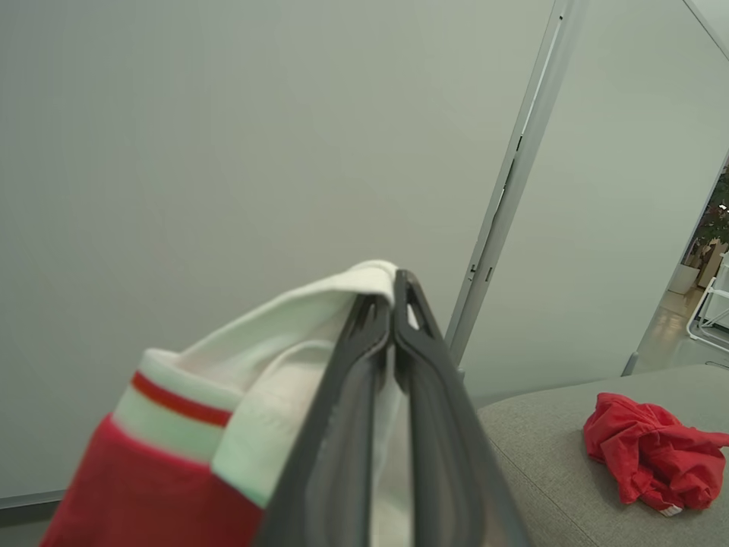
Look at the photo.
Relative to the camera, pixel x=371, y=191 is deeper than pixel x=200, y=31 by 19 cm.
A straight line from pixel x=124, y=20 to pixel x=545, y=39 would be 67 cm long.
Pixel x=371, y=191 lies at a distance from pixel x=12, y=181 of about 45 cm.
